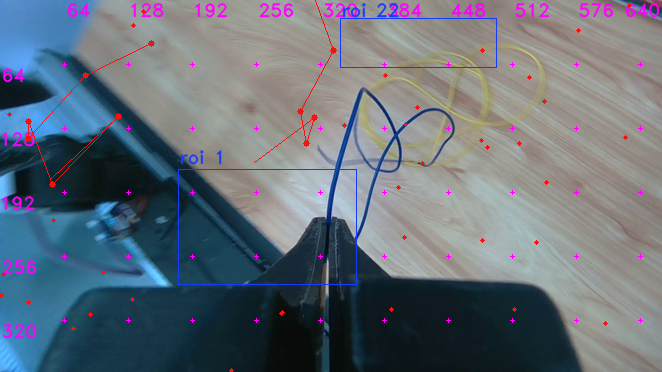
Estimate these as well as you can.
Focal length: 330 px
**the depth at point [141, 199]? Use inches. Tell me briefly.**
19.2 inches, roughly.

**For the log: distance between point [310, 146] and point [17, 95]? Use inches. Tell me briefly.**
My estimate is 10.4 inches.

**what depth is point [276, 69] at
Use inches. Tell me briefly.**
About 16.6 inches.

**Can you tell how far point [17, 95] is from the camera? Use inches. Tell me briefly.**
Estimated at 9.4 inches.

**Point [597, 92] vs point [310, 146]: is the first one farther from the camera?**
no

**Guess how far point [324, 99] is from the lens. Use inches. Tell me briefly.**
Estimated at 15.8 inches.

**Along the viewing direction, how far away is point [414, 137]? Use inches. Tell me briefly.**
Roughly 14.4 inches.

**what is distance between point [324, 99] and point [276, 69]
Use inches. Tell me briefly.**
~3.1 inches

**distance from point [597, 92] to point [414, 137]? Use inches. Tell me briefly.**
About 6.7 inches.

